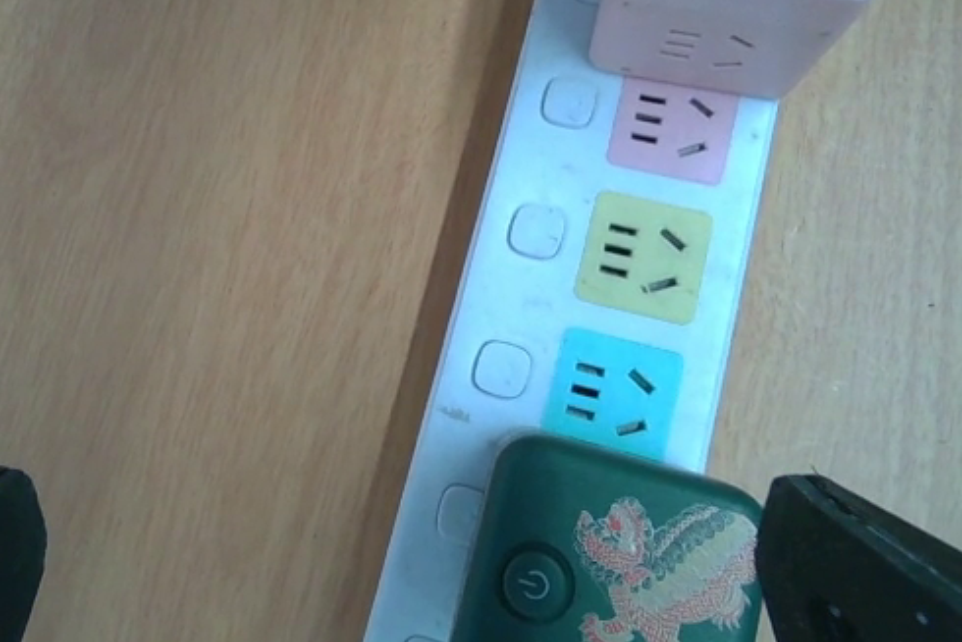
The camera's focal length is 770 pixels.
where's the green adapter at pixel 611,599 from the tool tip, lateral vertical and depth
Options: right 0.04 meters, down 0.06 meters, forward 0.03 meters | left 0.04 meters, down 0.06 meters, forward 0.03 meters | left 0.04 meters, up 0.06 meters, forward 0.03 meters | right 0.04 meters, up 0.06 meters, forward 0.03 meters
right 0.04 meters, down 0.06 meters, forward 0.03 meters

How far ahead of the fingertips is the white plastic power strip at pixel 521,307, measured along the gripper's pointing direction?
Options: 0.12 meters | 0.04 meters | 0.21 meters | 0.07 meters
0.12 meters

Whether the white plastic power strip at pixel 521,307 is to the gripper's right.
Options: Yes | No
Yes

